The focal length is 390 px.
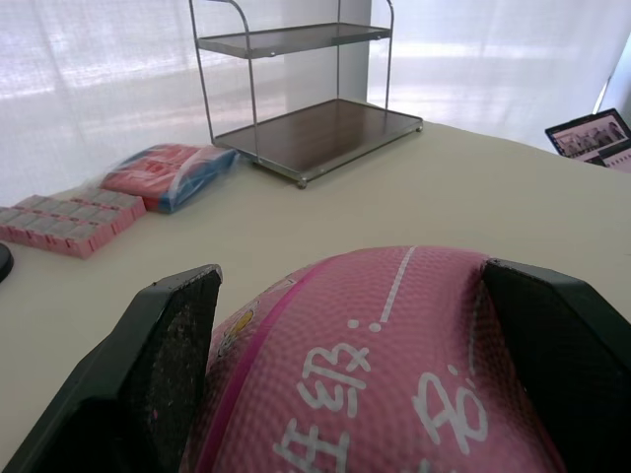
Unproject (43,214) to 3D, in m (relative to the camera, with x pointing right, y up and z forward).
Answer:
(-0.313, 0.029, 0.439)

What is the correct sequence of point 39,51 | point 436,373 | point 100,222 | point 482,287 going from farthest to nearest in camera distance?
point 39,51 > point 100,222 > point 482,287 > point 436,373

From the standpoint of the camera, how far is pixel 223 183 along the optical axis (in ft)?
1.791

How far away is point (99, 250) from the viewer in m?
0.412

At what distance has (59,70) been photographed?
524 millimetres

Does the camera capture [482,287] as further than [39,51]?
No

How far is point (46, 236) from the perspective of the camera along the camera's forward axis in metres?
0.404

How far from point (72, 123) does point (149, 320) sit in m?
0.620

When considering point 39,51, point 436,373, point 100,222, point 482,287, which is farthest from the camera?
point 39,51

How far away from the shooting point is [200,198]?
0.513 m

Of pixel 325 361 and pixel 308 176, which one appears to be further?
pixel 308 176

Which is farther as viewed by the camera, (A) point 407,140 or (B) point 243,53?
(A) point 407,140

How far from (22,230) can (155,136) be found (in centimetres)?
28.9

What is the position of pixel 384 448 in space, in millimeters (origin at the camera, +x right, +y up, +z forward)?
(11, -34, 63)

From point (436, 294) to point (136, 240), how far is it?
40.4 centimetres

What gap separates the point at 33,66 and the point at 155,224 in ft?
0.940

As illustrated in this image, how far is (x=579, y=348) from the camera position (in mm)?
66

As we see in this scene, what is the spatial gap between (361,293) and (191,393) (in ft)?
0.144

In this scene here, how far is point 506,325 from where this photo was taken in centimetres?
8.9

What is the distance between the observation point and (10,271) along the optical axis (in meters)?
0.382

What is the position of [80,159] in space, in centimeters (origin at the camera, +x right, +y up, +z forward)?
(-36.0, 12.4, 58.5)

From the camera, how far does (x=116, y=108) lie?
0.592 meters

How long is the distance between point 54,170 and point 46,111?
8.5 centimetres
